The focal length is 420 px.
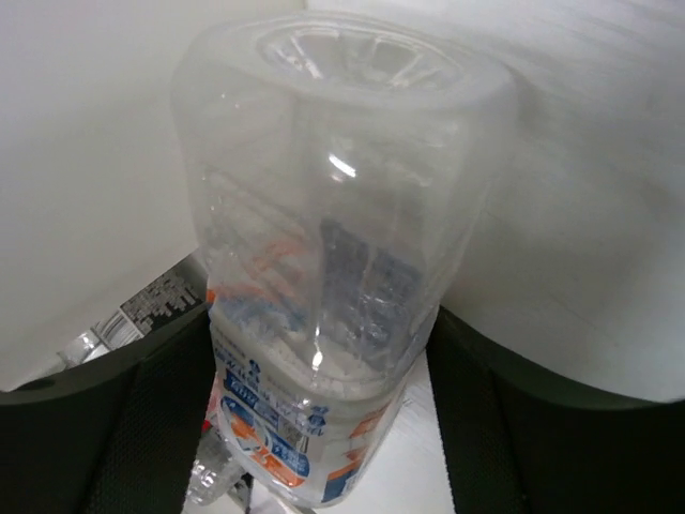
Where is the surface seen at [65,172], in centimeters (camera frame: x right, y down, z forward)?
(-5.4, -1.8, 8.1)

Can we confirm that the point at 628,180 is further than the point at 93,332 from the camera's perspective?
No

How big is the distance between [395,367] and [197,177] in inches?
2.93

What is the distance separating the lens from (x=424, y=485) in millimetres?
210

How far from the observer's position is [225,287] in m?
0.115

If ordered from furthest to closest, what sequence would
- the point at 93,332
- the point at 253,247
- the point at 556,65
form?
the point at 93,332
the point at 253,247
the point at 556,65

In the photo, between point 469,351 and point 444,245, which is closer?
point 469,351

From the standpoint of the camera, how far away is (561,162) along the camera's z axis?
101 millimetres

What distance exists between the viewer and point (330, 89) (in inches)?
4.43

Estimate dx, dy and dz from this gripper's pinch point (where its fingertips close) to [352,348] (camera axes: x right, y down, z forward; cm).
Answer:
(0.9, 0.6, -4.0)

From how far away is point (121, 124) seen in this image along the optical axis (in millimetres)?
87

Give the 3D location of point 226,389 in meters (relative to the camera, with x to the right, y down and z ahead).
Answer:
(-0.037, 0.040, 0.134)

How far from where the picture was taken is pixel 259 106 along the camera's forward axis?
112 mm

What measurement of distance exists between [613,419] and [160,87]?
101 mm

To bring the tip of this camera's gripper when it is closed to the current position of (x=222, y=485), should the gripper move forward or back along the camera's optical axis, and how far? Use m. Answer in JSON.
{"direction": "forward", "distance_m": 0.108}

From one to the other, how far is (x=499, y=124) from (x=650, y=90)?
0.031m

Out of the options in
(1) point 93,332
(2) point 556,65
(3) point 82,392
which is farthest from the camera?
(1) point 93,332

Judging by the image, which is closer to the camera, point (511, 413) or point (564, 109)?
point (511, 413)

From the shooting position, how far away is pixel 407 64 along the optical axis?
4.27 inches

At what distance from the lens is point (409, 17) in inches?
4.13

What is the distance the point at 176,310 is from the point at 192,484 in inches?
4.58

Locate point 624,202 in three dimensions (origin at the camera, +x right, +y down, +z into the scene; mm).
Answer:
(66, -14, 97)

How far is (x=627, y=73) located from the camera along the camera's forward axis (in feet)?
0.280

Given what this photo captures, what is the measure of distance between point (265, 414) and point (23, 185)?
0.084m

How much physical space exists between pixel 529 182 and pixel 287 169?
0.213ft

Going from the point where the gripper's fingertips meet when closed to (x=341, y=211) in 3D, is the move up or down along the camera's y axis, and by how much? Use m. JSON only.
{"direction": "up", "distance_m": 0.031}

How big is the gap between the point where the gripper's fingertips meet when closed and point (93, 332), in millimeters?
145
